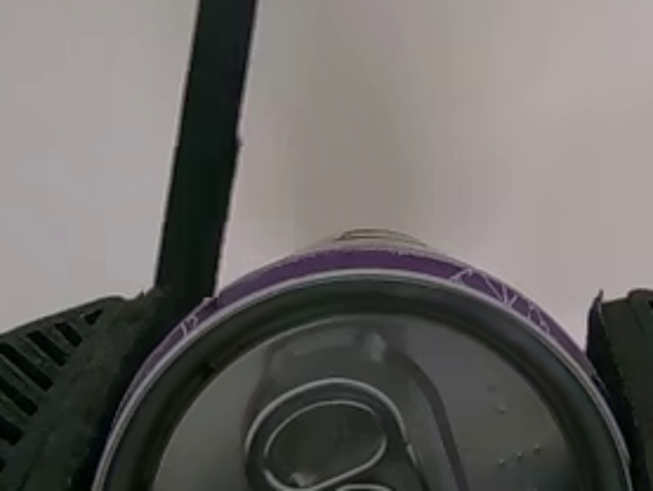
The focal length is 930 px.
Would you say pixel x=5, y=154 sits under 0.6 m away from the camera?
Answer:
Yes
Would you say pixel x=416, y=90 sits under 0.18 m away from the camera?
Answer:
No
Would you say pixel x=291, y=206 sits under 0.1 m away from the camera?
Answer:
No
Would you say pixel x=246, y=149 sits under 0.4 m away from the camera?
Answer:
Yes
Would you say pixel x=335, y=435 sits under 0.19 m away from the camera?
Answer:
Yes
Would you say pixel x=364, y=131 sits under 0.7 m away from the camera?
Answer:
Yes
